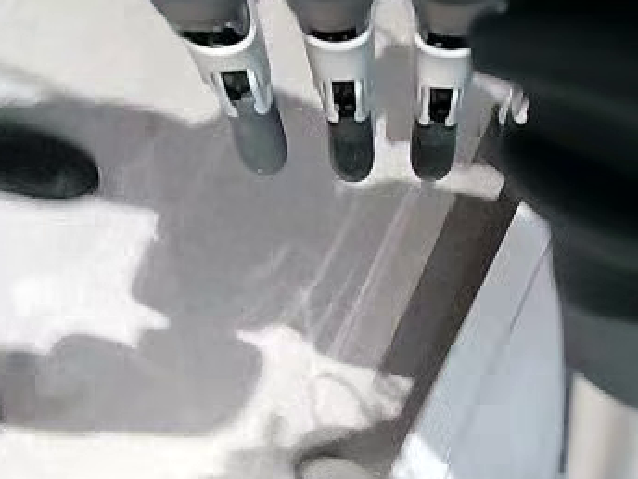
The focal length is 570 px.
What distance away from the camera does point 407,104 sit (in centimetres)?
73.1

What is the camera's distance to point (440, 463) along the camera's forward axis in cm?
59.9

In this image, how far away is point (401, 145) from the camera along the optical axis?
73.1cm

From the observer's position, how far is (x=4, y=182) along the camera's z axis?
580 millimetres

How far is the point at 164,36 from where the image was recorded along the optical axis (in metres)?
0.651

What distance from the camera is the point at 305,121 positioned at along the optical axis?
2.284 feet
